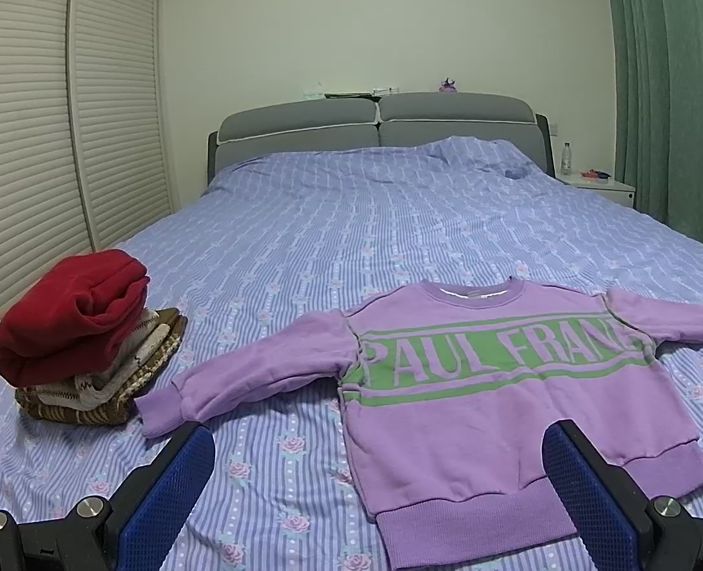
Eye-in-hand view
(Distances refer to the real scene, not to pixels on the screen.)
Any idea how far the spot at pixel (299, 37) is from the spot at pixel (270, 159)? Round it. 0.9 m.
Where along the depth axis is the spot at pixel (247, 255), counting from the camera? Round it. 0.8 m.
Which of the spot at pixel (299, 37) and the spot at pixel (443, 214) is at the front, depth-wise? The spot at pixel (443, 214).
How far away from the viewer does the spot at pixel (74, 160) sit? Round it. 1.4 m.
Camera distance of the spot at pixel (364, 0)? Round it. 1.9 m.
